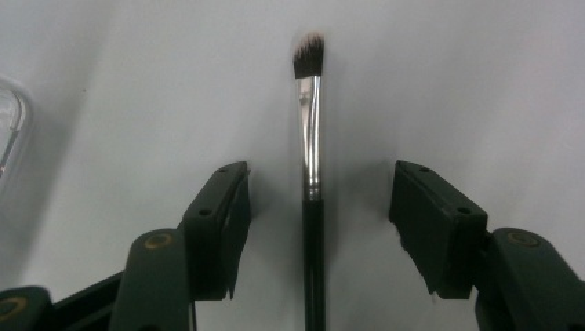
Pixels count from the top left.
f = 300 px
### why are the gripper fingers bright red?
They aren't red, they're black.

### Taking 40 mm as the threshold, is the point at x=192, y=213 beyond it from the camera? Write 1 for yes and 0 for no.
1

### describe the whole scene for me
A slim brush with a dark handle, a shiny metal collar and dark bristles lies on a plain pale surface, bristles pointing away from the camera. Two black gripper fingers sit open on either side of it. Part of a clear, rounded object shows at the left edge.

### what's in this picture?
A small dark-handled brush lying on a pale surface between the open black fingers of a gripper.

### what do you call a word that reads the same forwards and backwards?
It's called a palindrome.

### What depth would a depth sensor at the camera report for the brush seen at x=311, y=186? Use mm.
around 103 mm

